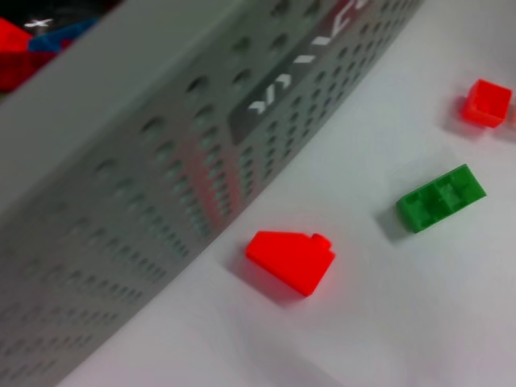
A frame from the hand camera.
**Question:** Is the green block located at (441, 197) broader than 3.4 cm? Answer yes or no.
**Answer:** No

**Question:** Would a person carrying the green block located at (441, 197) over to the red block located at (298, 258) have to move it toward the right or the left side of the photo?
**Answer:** Left

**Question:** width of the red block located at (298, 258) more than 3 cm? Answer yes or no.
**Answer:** No

